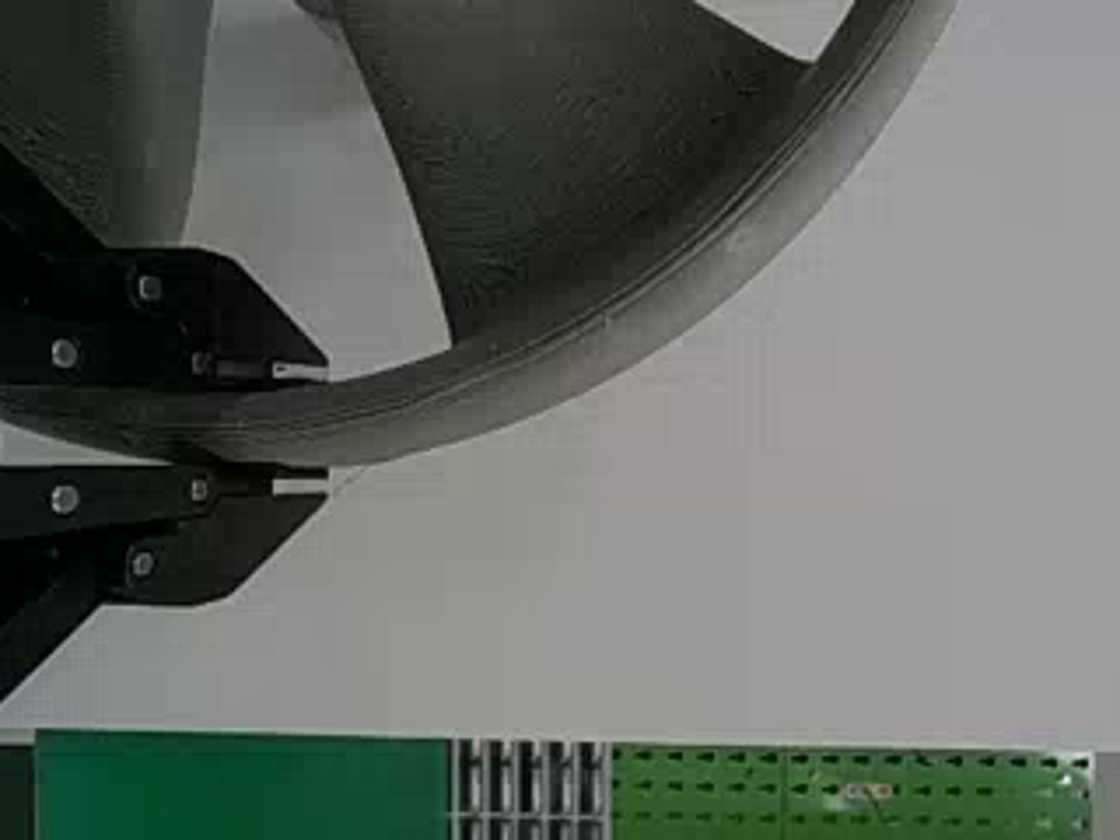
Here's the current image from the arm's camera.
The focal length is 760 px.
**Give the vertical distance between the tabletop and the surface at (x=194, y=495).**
Relative to the tabletop, the height of the surface at (x=194, y=495) is 19.0 centimeters.

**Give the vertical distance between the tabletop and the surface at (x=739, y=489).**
The surface at (x=739, y=489) is 0.0 centimeters above the tabletop.

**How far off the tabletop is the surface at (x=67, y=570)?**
Relative to the tabletop, the height of the surface at (x=67, y=570) is 20.8 centimeters.

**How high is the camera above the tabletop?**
The camera is 30.6 centimeters above the tabletop.

